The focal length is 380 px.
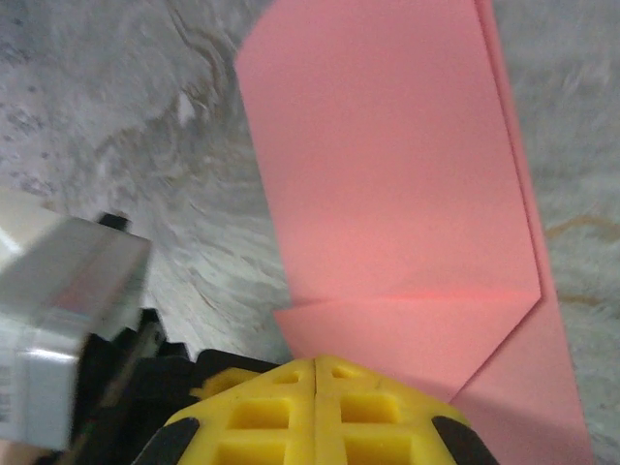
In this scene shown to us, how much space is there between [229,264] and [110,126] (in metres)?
0.221

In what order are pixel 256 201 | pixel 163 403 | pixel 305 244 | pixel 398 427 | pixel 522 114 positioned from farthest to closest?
1. pixel 256 201
2. pixel 305 244
3. pixel 163 403
4. pixel 522 114
5. pixel 398 427

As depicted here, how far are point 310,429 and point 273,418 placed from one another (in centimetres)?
1.4

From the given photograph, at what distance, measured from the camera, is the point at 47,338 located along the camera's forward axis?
0.076 metres

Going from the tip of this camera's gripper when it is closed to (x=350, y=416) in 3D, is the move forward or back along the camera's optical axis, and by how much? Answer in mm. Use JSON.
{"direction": "back", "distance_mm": 21}

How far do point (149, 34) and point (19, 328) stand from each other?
8.60 inches

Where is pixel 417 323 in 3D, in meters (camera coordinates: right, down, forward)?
(0.032, 0.027, 0.113)

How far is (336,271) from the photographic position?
0.448 ft

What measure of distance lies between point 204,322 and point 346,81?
178 mm

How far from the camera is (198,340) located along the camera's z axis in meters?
0.254

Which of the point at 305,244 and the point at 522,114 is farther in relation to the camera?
the point at 305,244

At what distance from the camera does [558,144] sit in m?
0.078

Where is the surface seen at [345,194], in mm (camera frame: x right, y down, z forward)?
(11, -13, 127)

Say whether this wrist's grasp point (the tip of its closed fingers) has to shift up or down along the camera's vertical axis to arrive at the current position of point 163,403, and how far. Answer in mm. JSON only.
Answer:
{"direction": "down", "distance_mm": 21}

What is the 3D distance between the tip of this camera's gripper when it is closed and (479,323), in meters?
0.044

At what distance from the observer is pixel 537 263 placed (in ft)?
0.277

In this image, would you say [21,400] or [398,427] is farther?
[21,400]

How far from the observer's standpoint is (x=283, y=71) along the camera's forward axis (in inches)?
5.57

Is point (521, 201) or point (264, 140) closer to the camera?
point (521, 201)

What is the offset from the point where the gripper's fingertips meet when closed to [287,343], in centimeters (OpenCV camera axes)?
(-1.2, 1.4, 7.6)

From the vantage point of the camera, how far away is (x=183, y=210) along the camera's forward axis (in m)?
0.236

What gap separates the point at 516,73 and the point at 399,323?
0.075m

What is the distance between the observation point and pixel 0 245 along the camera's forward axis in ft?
0.273

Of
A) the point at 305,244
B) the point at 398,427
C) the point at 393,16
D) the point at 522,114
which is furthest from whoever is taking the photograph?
the point at 305,244

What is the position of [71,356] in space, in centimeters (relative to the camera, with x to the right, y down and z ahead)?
(-5.0, 2.6, 7.8)

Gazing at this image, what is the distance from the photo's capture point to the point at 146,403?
12.4 cm
